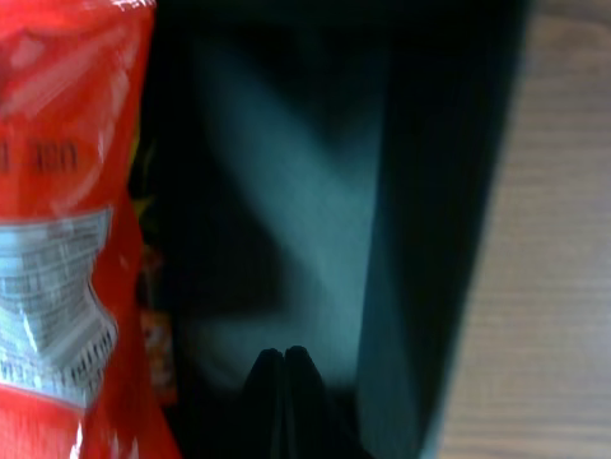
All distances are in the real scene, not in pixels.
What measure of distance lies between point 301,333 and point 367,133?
84 mm

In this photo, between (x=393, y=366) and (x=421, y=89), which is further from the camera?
(x=393, y=366)

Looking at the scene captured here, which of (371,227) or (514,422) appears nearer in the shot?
(371,227)

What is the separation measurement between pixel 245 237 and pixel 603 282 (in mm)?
140

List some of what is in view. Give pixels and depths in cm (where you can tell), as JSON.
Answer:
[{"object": "wall", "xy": [434, 255], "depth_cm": 16.0}, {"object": "red packet", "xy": [1, 255]}]

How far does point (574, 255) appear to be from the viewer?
0.162 metres

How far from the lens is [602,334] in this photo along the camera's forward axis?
0.176 m

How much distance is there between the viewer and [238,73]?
0.438ft

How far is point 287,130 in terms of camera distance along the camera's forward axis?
0.142m

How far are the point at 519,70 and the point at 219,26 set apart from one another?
9.7 centimetres

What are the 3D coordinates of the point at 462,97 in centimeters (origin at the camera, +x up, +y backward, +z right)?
(4.3, -13.8, 5.1)

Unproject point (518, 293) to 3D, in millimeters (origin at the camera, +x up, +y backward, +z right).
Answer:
(-25, -167, 83)

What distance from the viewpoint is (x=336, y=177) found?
0.149 metres

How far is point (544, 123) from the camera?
0.468 feet

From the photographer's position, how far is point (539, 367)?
0.182 m

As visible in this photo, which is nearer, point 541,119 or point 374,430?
point 541,119

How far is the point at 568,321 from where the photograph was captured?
173mm

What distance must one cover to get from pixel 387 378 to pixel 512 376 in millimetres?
53
